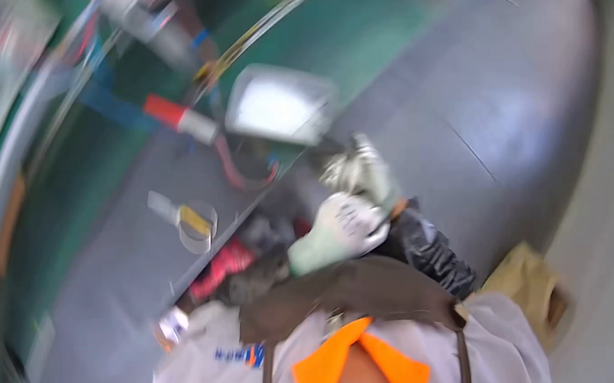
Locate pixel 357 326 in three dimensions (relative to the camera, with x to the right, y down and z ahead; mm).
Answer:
(44, 112, 210)

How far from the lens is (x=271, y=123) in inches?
24.79

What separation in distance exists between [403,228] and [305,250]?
0.483 feet

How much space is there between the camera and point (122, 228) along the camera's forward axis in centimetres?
63.7

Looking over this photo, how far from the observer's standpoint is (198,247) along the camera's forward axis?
64.8 centimetres

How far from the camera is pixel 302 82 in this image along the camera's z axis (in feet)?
2.02

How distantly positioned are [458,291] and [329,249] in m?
0.21

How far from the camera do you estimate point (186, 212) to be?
0.65 metres

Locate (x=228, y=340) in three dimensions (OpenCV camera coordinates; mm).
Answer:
(-76, 150, 242)

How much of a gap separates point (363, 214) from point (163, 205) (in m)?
0.53

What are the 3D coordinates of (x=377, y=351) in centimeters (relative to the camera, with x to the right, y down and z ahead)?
(6.0, 12.7, 19.1)

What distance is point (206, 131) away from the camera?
61.4cm

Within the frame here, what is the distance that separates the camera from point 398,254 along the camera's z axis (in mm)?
384

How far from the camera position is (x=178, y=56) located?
486 mm

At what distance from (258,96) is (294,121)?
0.11 metres

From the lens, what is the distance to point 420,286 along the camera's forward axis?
0.24 meters
